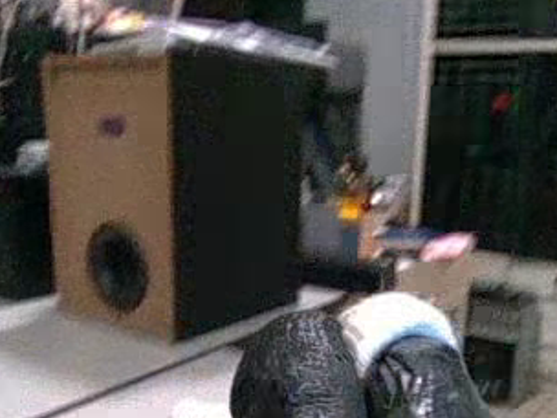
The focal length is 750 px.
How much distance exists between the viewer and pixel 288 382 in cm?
7.3

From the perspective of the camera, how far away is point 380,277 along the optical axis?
3.677 feet

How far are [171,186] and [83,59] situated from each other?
20.4 cm

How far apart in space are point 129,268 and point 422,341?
883 mm

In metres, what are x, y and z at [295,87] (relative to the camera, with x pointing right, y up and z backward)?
(0.021, 0.163, -1.022)

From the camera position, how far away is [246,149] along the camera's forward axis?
95.6 centimetres

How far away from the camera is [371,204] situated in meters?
1.30

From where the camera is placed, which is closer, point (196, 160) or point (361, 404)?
point (361, 404)

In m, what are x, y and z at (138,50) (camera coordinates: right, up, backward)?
(-0.165, 0.182, -0.881)

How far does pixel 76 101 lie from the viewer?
950 millimetres

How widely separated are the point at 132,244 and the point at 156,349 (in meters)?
0.14

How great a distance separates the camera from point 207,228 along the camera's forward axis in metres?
0.91

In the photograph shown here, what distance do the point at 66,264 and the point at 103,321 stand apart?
9.7 centimetres

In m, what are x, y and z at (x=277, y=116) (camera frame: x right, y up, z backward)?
(-0.004, 0.121, -0.999)

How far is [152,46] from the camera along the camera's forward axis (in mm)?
880

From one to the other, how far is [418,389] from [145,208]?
0.85 m

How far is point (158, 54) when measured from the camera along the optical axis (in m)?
0.86

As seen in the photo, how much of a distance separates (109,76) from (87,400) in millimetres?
393

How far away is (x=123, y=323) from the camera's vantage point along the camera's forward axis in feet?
3.08
